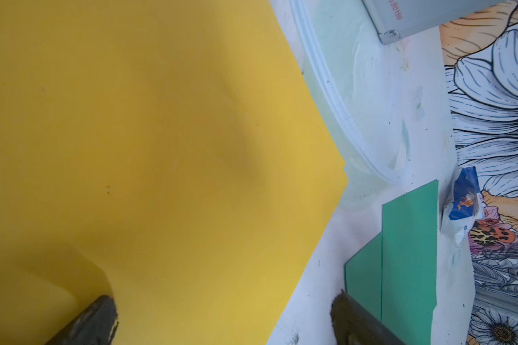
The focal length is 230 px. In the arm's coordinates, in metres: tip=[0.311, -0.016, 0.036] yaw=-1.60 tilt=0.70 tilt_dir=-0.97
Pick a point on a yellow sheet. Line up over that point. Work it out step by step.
Yellow sheet: at (122, 142)
Where the gripper would land: (197, 281)
Gap right in the picture ≈ -0.033 m
Gap up in the picture ≈ 0.066 m
Picture right, in the arm's axes = (cos(yaw), sin(yaw)) = (cos(-1.60), sin(-1.60)) = (-0.029, -1.000)
Picture up, in the arm's axes = (-sin(yaw), cos(yaw)) = (1.000, -0.029)
Move = gap right * picture right + gap up * picture up = -0.033 * (-0.029, -1.000) + 0.066 * (1.000, -0.029) = (0.067, 0.031) m
Goal = tip + move = (0.311, -0.016) + (0.067, 0.031) = (0.378, 0.015) m
Distance to move = sqrt(0.067^2 + 0.031^2) = 0.074 m
Lined up before the move (within 0.02 m)? 0.074 >= 0.02, so no
